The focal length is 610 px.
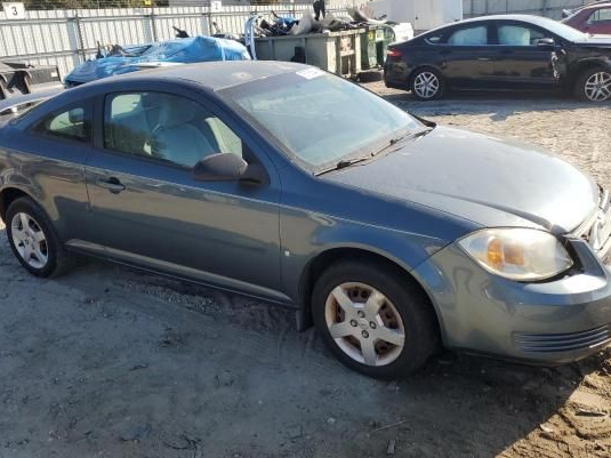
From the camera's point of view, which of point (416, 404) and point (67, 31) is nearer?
point (416, 404)

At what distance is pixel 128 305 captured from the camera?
14.2ft

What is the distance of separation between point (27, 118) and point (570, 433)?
13.8 feet

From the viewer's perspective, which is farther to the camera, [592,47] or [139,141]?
[592,47]

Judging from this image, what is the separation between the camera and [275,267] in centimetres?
343

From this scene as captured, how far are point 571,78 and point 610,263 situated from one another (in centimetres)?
853

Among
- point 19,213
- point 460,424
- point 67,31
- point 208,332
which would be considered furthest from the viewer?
point 67,31

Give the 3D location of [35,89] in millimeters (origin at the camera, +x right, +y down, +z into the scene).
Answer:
(-5392, -2788, 12238)

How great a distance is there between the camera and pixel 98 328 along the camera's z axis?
4.06m

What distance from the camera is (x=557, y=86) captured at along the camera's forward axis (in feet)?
34.6

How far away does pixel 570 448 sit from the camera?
9.05 ft

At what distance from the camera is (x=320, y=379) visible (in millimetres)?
3358

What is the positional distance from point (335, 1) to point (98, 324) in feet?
116

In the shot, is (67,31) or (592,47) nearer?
(592,47)

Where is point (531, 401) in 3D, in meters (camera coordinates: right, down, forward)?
(1.13, 0.86, 3.08)

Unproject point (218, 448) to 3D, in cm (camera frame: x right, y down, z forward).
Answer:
(-41, 104, 291)

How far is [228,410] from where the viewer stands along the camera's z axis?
3.17m

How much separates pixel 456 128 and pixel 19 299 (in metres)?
3.42

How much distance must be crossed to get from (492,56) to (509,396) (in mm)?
9033

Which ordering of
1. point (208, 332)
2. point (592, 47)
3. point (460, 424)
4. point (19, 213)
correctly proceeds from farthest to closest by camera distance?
point (592, 47) → point (19, 213) → point (208, 332) → point (460, 424)

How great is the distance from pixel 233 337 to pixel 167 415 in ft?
2.54

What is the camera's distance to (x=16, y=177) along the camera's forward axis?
15.2ft

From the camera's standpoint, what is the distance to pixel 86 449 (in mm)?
2952
